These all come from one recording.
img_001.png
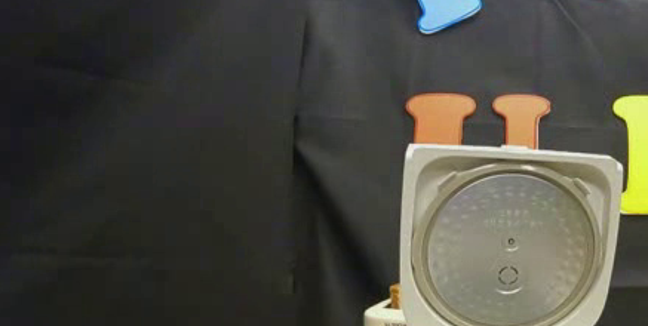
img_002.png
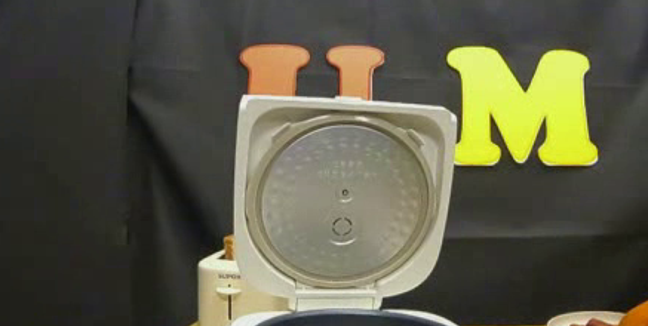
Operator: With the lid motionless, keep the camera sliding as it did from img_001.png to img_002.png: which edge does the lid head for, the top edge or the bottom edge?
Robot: The top edge
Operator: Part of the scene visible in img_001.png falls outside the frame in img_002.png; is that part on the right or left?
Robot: Left
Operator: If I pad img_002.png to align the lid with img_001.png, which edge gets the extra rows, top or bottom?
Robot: Top
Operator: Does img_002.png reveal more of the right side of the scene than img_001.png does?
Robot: Yes
